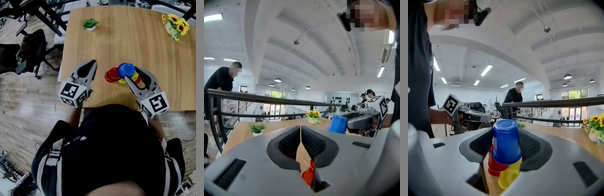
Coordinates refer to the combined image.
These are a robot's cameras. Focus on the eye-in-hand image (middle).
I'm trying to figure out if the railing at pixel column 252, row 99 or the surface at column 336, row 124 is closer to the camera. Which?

The surface at column 336, row 124.

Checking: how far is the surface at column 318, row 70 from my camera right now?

4.77 m.

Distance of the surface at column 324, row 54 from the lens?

2.81 m.

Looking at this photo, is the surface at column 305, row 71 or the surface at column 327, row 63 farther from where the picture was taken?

The surface at column 305, row 71.

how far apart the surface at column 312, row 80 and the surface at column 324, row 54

3.78 m.

